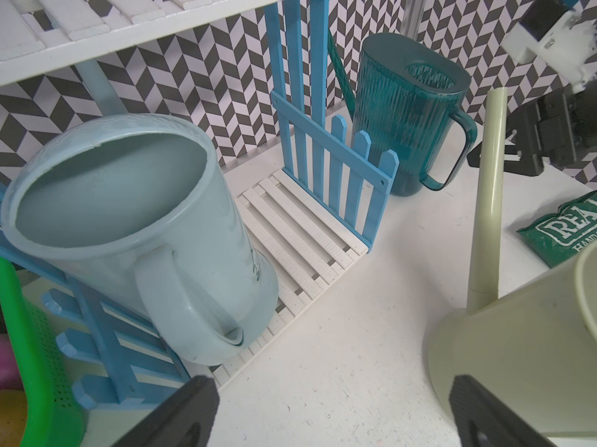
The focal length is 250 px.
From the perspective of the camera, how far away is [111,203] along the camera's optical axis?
0.191 meters

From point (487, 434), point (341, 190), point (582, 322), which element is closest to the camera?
point (487, 434)

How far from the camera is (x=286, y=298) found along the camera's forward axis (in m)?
0.347

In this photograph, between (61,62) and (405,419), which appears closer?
(61,62)

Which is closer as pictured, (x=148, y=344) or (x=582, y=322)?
(x=582, y=322)

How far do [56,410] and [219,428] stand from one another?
0.154 meters

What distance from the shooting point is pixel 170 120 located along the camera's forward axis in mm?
175

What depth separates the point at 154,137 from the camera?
185 mm

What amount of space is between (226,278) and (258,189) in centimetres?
26.8

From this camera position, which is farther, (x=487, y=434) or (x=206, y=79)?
(x=206, y=79)

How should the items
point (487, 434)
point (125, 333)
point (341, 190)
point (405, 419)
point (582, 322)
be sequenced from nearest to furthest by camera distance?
point (487, 434), point (582, 322), point (125, 333), point (405, 419), point (341, 190)

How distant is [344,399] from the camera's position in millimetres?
291

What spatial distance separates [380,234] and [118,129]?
1.179ft

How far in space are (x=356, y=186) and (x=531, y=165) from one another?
0.613 feet

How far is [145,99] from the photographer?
1.242 ft

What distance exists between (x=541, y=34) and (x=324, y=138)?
0.233m

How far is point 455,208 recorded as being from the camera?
1.428 feet

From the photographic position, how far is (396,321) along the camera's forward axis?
1.104 feet

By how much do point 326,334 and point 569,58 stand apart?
1.244 feet

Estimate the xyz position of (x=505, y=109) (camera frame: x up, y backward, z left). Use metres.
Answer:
(0.109, -0.249, -0.211)

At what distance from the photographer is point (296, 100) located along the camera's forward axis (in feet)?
1.106

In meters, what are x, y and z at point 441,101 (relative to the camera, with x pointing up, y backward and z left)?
(0.150, -0.325, -0.189)

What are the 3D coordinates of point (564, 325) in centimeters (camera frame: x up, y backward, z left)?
(-5.8, -14.3, -16.3)
